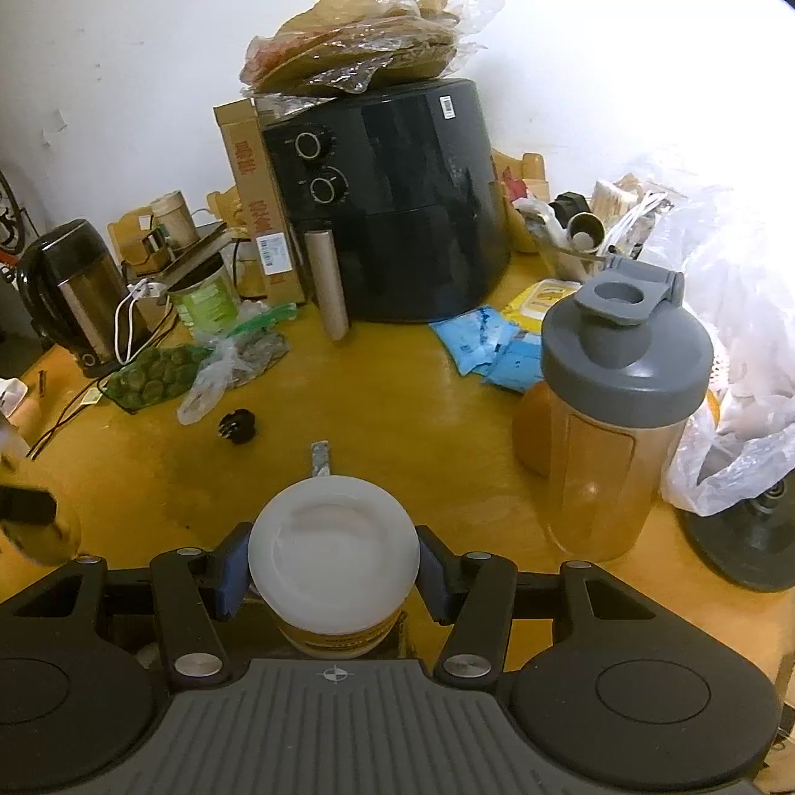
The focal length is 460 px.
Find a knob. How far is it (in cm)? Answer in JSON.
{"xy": [236, 426], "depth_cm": 47.2}
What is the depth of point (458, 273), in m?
0.502
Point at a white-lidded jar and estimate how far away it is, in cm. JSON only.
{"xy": [331, 550], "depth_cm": 12.4}
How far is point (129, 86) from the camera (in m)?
0.987
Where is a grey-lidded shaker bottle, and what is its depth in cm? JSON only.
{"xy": [614, 403], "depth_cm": 16.8}
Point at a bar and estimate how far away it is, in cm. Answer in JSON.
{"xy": [319, 459], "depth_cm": 41.9}
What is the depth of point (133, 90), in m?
0.996
